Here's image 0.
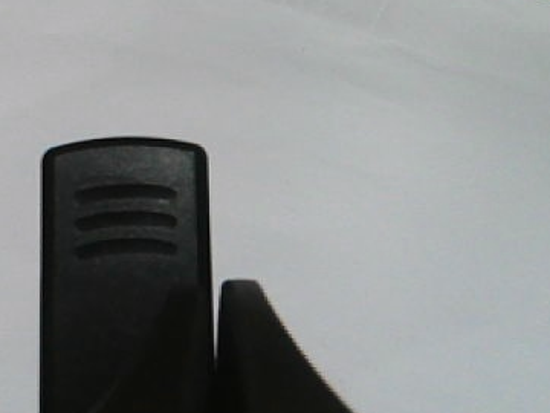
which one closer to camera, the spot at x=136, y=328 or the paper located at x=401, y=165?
spot at x=136, y=328

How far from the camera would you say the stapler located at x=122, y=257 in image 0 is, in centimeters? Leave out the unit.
13.9

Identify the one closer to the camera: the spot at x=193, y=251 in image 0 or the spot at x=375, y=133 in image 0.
spot at x=193, y=251 in image 0

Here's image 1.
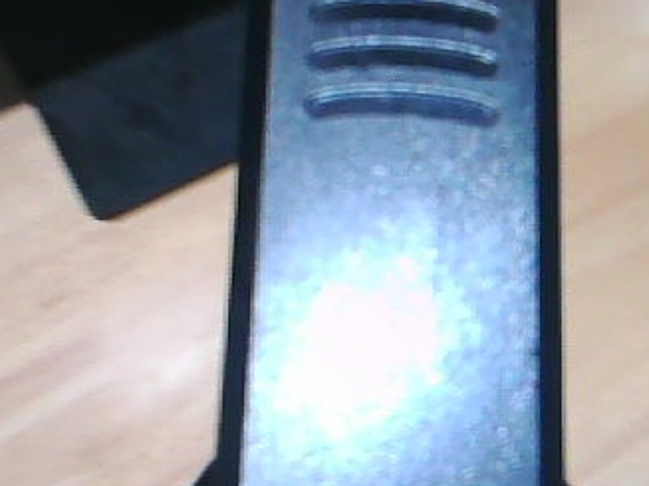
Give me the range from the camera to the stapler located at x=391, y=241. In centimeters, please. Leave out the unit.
9.0

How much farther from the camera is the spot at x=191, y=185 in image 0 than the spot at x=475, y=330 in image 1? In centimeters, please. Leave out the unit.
5.6

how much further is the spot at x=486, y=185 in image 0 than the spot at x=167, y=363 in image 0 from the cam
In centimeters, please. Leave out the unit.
16.0

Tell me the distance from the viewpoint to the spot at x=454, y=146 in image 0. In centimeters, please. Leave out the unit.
25.7

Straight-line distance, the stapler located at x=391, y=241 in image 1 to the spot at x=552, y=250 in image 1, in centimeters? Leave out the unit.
1.5

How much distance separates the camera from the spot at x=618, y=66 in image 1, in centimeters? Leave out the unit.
48.4

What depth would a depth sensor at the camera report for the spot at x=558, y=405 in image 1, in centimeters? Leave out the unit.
8.8

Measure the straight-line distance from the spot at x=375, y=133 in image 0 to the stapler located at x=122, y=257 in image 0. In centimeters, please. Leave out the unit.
13.7

